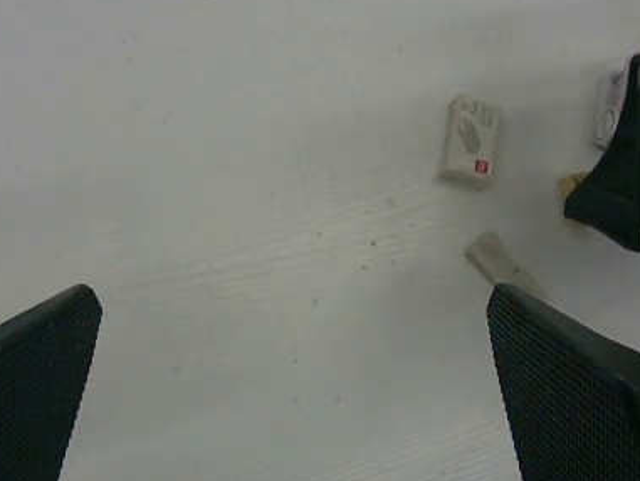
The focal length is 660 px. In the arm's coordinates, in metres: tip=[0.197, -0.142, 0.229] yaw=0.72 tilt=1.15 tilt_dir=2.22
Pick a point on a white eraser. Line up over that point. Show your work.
White eraser: at (472, 118)
Going straight down, the gripper lands at: (235, 388)
Error right in the image ≈ 0.140 m
Error up in the image ≈ 0.164 m
Image right, in the arm's axes = (cos(yaw), sin(yaw)) = (cos(0.72), sin(0.72)) = (0.752, 0.659)
Image up, in the arm's axes = (-sin(yaw), cos(yaw)) = (-0.659, 0.752)
Move = error right * image right + error up * image up = 0.140 * (0.752, 0.659) + 0.164 * (-0.659, 0.752) = (-0.003, 0.216) m
New position = tip + move = (0.197, -0.142) + (-0.003, 0.216) = (0.194, 0.074) m
Distance to move = sqrt((-0.003)^2 + 0.216^2) = 0.216 m
Already lined up (within 0.02 m)? 0.216 >= 0.02, so no
